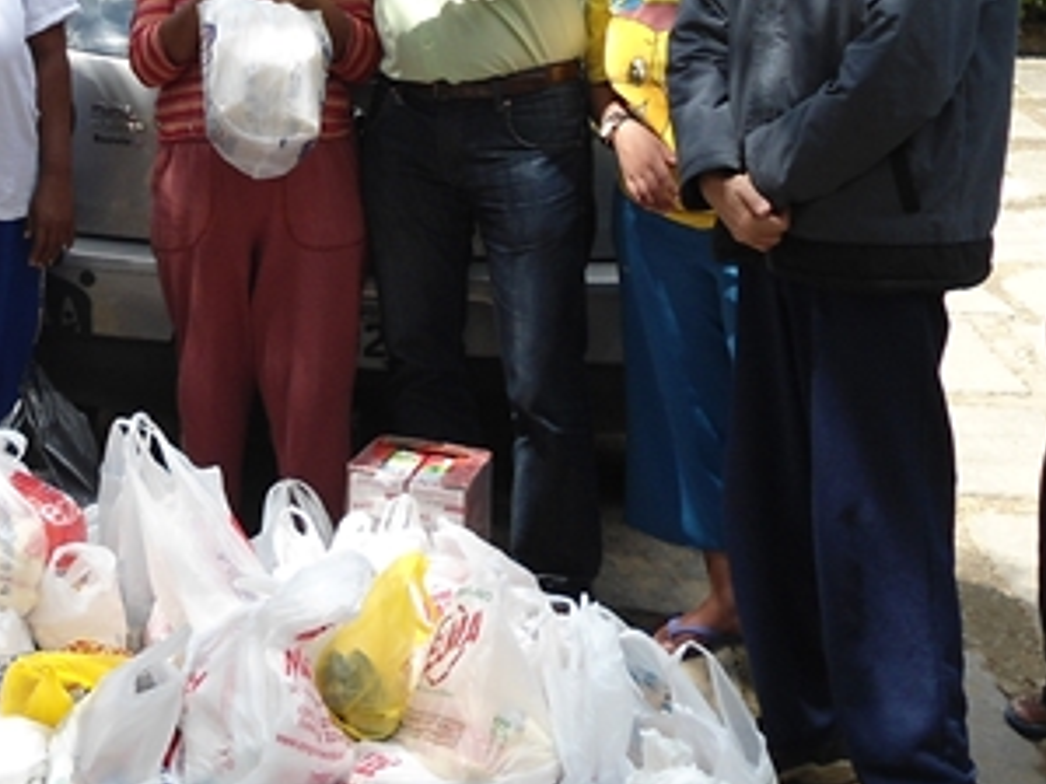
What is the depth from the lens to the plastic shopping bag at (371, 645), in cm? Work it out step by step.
Edges: (414, 550), (355, 739)
Physical size across the line of sight ≈ 27.7 cm
Size in the image = sqrt((414 - 355)^2 + (739 - 550)^2) = 198 px
Focal length ≈ 2100 px
Distance = focal length * physical size / size in the image = 2100 * 27.7 / 198 = 293.8 cm
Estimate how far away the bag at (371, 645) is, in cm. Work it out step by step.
Edges: (414, 550), (355, 739)
Physical size across the line of sight ≈ 27.7 cm
Size in the image = sqrt((414 - 355)^2 + (739 - 550)^2) = 198 px
Distance = focal length * physical size / size in the image = 2100 * 27.7 / 198 = 293.8 cm
